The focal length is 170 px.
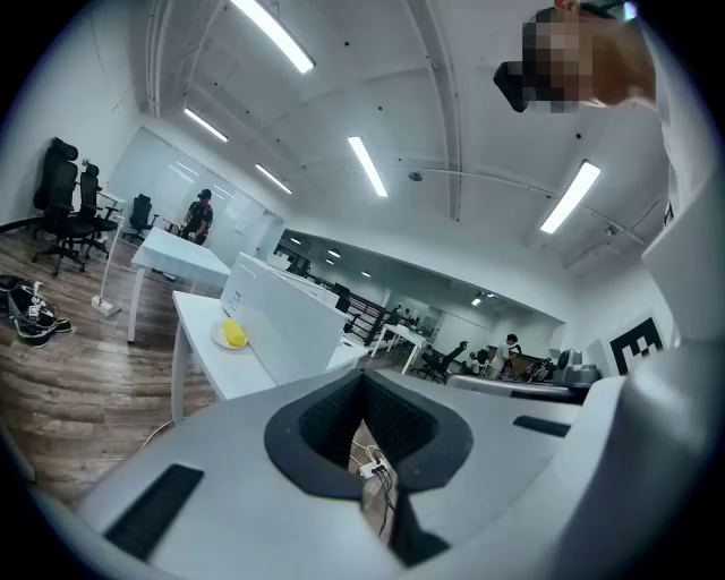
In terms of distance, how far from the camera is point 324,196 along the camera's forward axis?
5144mm

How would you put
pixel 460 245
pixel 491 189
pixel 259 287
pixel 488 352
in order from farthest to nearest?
pixel 488 352 → pixel 460 245 → pixel 491 189 → pixel 259 287

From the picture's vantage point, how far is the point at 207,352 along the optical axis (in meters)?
0.343

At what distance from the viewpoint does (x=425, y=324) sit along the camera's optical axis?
4.862 metres

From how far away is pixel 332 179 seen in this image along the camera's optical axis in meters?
4.166

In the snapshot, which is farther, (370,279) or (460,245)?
(370,279)

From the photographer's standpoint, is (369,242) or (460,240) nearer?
(460,240)

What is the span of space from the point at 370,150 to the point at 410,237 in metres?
2.017

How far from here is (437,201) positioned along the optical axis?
3244mm

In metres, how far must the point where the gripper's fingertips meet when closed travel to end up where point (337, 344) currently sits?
0.259

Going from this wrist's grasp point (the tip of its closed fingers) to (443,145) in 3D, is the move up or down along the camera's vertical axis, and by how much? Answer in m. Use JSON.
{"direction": "up", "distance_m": 2.029}

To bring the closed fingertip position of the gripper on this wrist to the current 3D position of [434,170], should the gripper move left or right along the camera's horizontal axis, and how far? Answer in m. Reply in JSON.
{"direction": "right", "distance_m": 0.983}

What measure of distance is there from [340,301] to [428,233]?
248.7cm

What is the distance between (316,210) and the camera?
5.215 m

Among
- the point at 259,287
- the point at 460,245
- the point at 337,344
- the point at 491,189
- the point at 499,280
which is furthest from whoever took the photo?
the point at 460,245

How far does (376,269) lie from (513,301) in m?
3.763

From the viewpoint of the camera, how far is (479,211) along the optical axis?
9.156ft

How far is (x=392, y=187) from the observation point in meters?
3.532

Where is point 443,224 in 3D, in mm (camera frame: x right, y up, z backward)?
(1805, 1367, -3423)

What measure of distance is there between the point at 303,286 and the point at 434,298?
4.837 m

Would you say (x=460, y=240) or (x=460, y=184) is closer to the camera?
(x=460, y=184)

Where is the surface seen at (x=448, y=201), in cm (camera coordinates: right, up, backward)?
(169.6, 168.3, -293.1)

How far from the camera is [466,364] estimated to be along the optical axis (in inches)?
175.27

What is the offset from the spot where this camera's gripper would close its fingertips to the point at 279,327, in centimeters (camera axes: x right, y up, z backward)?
(-23.0, -5.8, -32.2)

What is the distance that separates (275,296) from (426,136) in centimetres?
305.8

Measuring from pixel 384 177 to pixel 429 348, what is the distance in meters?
4.655

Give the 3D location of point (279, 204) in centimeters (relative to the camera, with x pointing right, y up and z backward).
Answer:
(-275.0, 278.3, -511.7)
